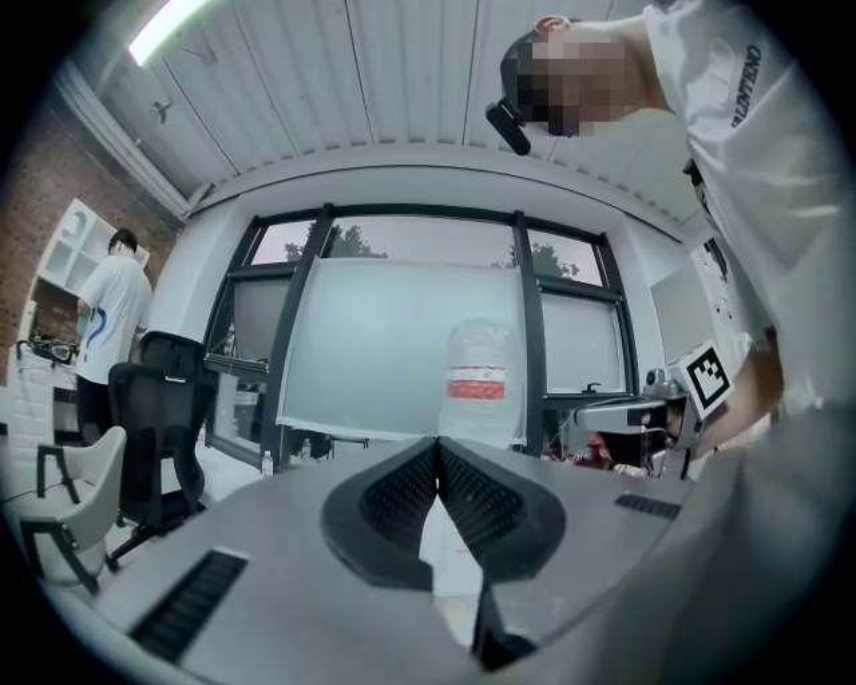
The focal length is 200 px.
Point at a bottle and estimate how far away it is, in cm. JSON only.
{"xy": [483, 403], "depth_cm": 56.9}
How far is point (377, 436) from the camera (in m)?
1.133
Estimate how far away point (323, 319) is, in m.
1.306
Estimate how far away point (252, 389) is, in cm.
123.6
